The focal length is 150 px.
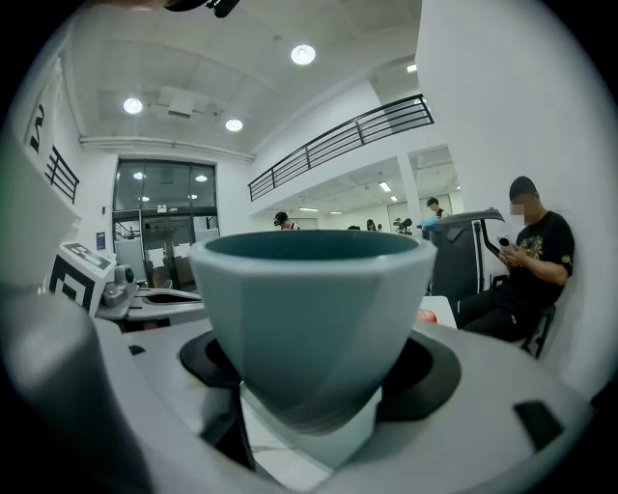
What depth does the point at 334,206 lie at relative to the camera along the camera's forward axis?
5.915 meters

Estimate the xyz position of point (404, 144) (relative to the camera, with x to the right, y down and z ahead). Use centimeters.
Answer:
(169.1, -186.0, 212.8)

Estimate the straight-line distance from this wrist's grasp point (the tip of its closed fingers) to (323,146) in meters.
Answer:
4.184

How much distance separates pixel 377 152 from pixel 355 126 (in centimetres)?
96.8

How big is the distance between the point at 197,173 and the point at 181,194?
3.389 ft

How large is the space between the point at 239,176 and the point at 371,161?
5036mm

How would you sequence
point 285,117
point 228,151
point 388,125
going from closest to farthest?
point 388,125
point 285,117
point 228,151

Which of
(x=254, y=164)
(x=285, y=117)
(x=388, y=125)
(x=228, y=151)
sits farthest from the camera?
(x=254, y=164)

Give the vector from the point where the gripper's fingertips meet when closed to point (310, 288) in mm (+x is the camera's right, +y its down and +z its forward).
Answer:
(6, -39, -60)

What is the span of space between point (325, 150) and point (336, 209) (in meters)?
3.027

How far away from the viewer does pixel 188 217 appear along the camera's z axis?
416.4 cm

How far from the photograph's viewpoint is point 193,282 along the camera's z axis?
4.185 meters

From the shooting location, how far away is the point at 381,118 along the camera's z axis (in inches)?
93.83

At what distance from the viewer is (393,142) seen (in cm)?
224.3

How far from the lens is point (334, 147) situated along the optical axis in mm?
3181

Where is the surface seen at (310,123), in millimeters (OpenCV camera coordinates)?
(-63, -3508, 3538)

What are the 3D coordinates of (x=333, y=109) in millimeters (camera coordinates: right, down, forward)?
(557, -3594, 3041)

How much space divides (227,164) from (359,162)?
198.35 inches

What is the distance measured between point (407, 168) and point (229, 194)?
18.495ft

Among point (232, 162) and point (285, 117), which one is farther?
point (232, 162)

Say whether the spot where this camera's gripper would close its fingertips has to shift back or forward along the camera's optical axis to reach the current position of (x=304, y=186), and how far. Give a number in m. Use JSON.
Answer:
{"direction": "forward", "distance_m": 3.638}

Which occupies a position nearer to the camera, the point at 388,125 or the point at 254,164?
the point at 388,125

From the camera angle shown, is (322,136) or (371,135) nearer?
(371,135)

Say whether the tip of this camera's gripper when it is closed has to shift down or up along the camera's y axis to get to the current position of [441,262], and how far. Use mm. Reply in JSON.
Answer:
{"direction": "down", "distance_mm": 99}

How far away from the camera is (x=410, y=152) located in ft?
6.904

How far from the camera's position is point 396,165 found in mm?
2778

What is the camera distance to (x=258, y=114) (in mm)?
3722
